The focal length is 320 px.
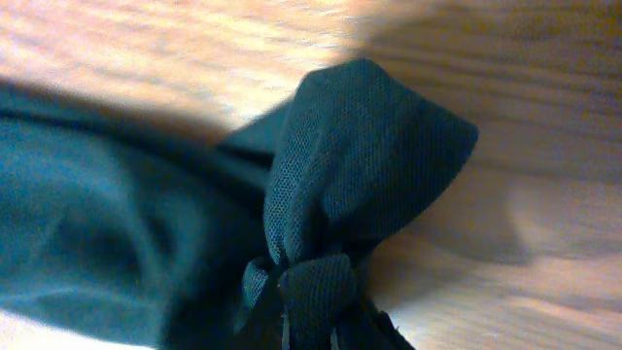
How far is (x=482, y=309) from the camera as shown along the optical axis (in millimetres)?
133

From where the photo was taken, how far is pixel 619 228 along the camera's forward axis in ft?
0.369

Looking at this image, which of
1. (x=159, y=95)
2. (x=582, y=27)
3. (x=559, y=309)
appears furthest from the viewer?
(x=159, y=95)

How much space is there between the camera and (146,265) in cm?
15.3

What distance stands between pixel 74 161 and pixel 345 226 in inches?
5.55

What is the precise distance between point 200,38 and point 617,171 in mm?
170

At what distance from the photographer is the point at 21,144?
0.531 ft

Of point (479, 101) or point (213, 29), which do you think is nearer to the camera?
point (479, 101)

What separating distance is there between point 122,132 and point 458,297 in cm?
17.5

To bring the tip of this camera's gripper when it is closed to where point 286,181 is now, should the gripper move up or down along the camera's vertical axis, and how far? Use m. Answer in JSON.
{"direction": "up", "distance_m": 0.032}

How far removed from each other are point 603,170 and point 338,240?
97 millimetres

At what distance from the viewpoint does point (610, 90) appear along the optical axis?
0.105 metres

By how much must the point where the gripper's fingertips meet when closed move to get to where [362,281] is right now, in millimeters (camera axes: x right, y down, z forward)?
(26, 15, 50)

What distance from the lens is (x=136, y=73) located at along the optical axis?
0.508 ft

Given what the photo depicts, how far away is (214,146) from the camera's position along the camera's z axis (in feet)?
0.482

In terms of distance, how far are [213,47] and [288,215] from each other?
0.090 meters

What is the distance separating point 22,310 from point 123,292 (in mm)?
78

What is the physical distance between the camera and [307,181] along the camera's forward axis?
96 mm

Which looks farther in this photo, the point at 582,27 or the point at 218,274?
the point at 218,274

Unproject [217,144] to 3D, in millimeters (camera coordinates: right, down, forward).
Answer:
(-42, -13, 146)

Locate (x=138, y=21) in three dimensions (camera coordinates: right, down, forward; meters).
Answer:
(-0.080, -0.072, 0.148)

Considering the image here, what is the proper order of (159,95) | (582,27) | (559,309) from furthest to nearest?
(159,95) → (559,309) → (582,27)

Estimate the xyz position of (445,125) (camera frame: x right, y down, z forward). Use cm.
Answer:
(4.2, -1.5, 9.6)

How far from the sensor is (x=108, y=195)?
15.3cm

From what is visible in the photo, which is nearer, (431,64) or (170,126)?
(431,64)

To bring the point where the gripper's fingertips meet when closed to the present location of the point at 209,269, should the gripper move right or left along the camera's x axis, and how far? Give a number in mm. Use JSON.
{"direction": "left", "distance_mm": 46}

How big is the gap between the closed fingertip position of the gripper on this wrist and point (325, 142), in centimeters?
4.5
